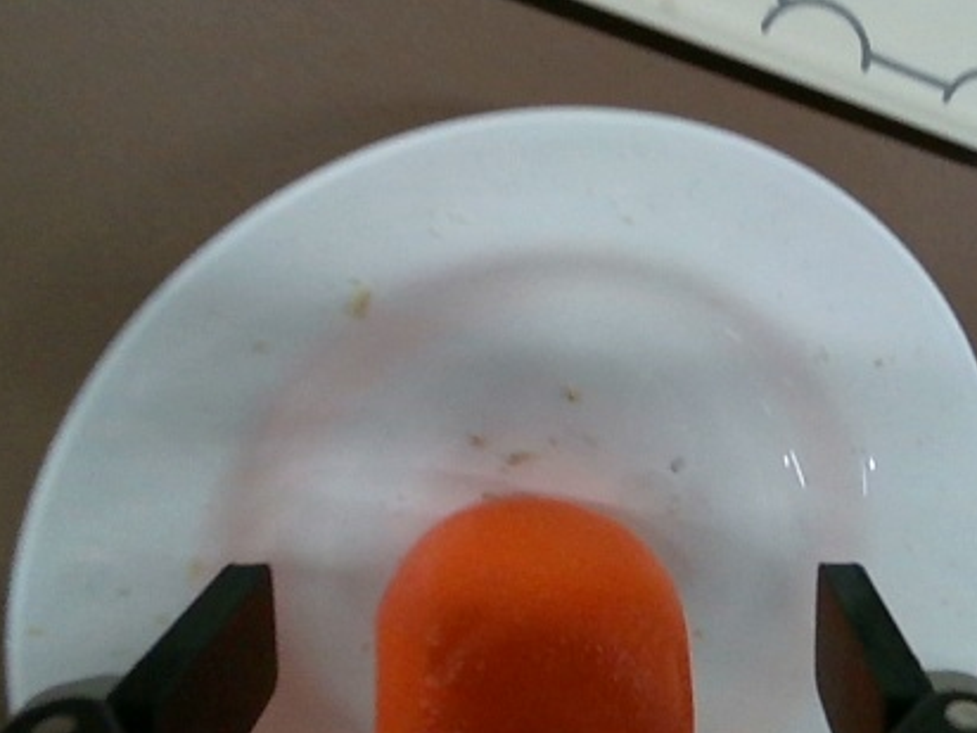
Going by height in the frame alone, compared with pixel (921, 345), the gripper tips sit lower.
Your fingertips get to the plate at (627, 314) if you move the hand 0.02 m to the right, 0.04 m up and 0.06 m forward.
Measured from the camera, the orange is 0.18 m away.
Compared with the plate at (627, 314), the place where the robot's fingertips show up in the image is lower.
